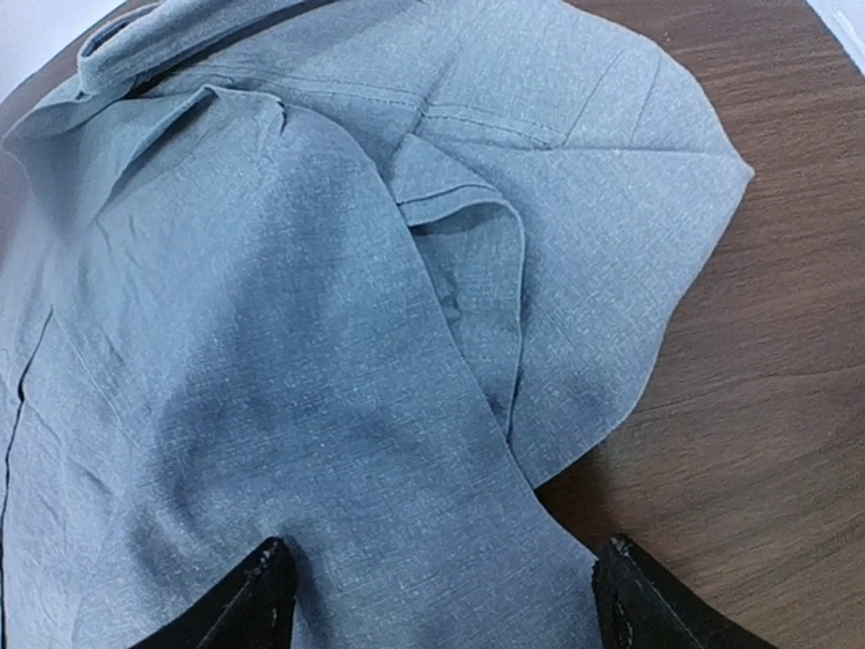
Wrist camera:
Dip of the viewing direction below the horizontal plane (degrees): 73 deg
